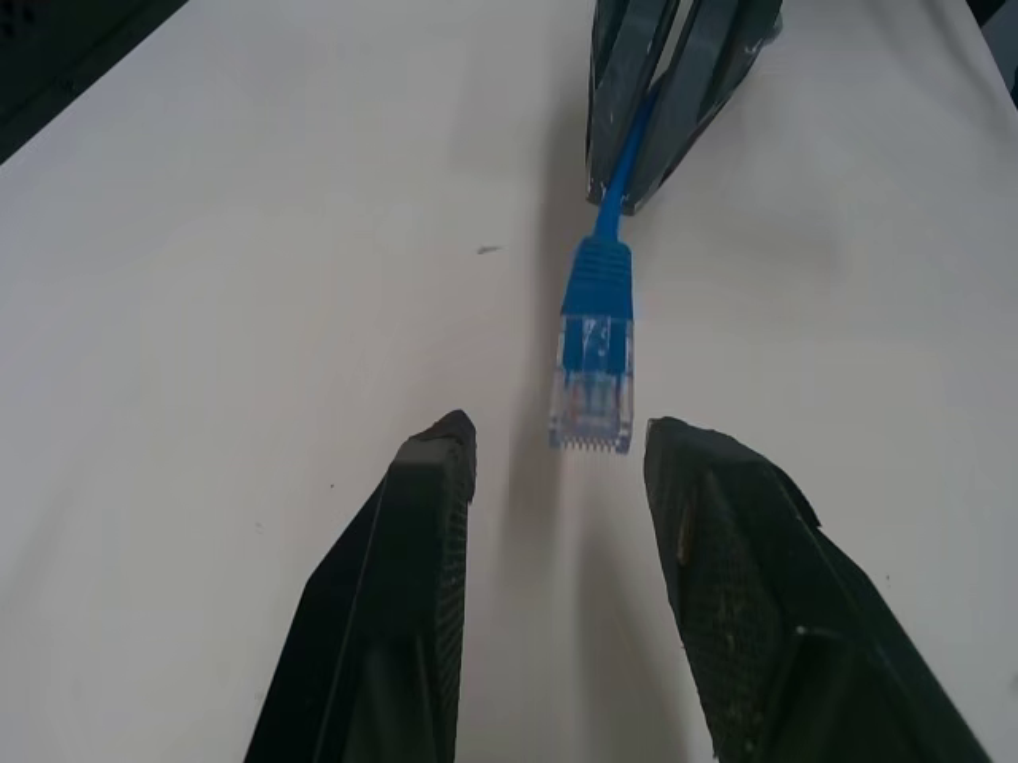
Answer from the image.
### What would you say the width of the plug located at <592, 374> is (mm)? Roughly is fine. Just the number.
12

